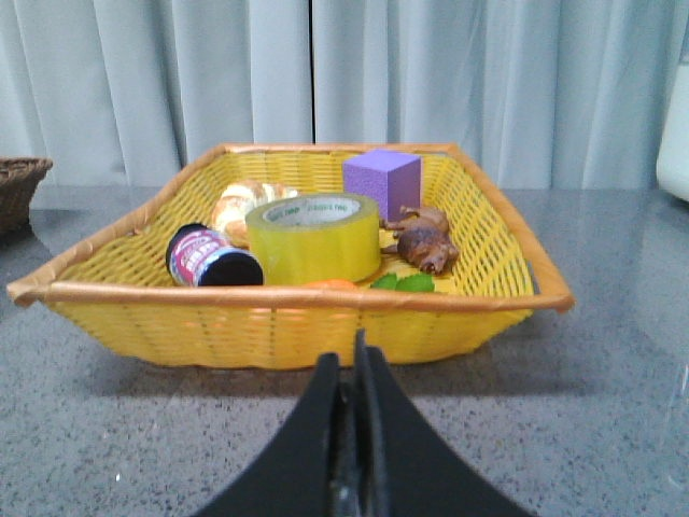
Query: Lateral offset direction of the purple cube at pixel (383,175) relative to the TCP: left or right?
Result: right
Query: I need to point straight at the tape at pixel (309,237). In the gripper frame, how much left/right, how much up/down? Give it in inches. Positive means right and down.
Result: -1.1, 2.4
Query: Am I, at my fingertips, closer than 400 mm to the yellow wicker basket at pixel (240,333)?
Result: yes
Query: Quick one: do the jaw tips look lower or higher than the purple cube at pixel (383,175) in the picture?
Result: lower
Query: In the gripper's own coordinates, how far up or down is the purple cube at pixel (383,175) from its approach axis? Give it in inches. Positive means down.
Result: 1.8
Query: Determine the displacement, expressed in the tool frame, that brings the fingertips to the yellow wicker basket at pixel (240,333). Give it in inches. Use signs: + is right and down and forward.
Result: -2.3, 2.8, 5.9
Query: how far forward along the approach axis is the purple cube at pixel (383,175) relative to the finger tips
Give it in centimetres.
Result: 41.1
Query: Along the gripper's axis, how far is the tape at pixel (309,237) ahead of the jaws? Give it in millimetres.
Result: 270
